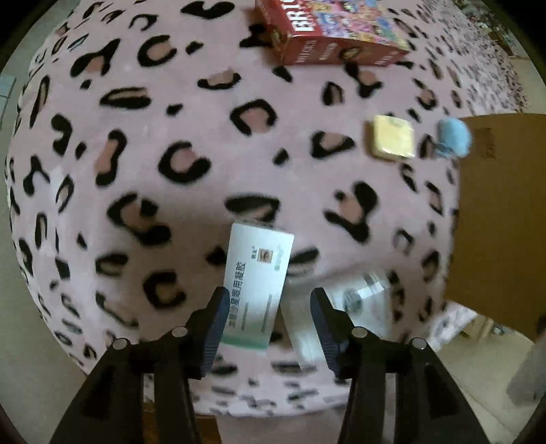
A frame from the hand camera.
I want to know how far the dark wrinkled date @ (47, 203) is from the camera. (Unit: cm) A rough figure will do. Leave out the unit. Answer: dark wrinkled date not visible
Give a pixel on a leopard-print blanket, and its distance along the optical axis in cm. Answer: (177, 112), 13 cm
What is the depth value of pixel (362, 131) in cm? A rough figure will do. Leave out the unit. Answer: 15
